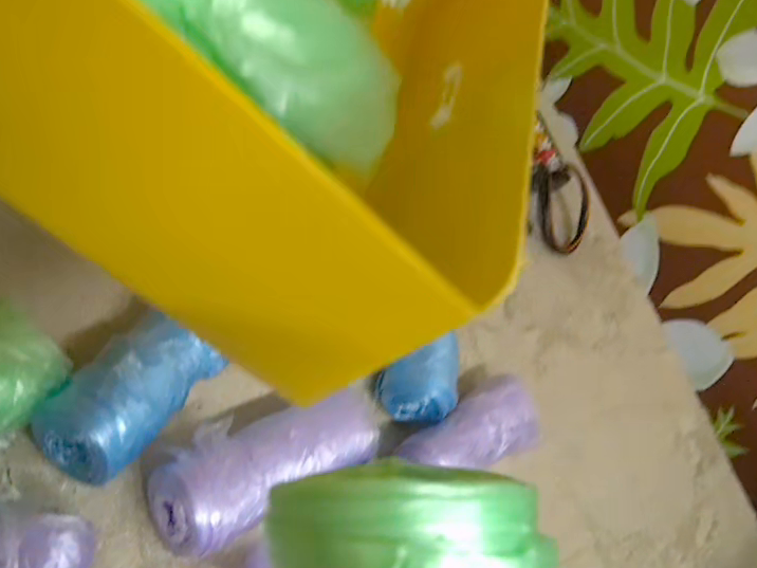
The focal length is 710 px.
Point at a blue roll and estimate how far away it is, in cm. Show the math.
Location: (115, 404)
Edge pixels: (91, 362), (160, 431)
Span in the image = √((160 - 91)² + (431 - 362)²) = 98 px
True span ≈ 3.4 cm
Distance from the camera = focal length × true span / span in the image = 710 × 3.4 / 98 = 24.6 cm
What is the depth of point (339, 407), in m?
0.330
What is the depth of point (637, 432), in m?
0.543
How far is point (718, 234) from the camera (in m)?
0.668
